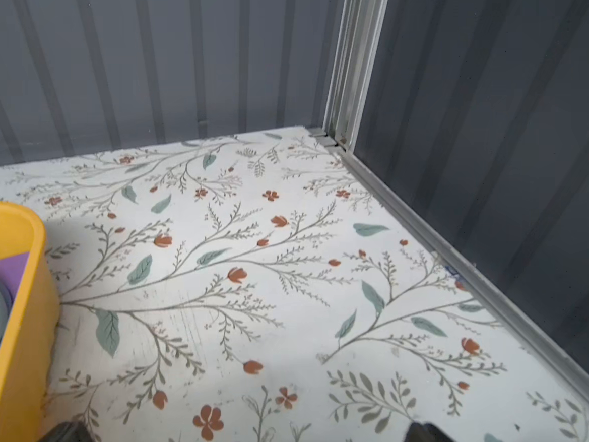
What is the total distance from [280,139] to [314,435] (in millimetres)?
357

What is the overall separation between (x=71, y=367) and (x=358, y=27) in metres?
0.467

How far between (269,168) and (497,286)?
0.808 ft

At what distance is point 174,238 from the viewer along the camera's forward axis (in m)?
0.285

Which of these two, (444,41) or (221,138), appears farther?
(221,138)

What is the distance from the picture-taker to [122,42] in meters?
0.369

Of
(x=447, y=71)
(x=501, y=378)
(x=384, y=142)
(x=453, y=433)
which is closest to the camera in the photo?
(x=453, y=433)

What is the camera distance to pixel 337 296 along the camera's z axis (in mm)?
262

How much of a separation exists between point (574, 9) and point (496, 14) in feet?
0.195

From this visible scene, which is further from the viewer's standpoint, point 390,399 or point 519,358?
point 519,358

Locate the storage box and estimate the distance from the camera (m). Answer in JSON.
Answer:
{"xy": [27, 370], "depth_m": 0.145}

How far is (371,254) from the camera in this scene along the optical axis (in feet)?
1.008

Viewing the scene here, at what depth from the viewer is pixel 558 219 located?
26.9 cm

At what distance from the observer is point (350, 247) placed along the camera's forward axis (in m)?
0.308

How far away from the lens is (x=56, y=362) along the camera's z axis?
0.187 m

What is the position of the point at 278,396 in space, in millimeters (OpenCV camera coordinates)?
(-10, 98, 195)

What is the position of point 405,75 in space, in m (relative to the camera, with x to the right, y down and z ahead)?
(0.116, -0.144, 0.397)

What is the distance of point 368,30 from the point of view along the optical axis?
1.479 feet
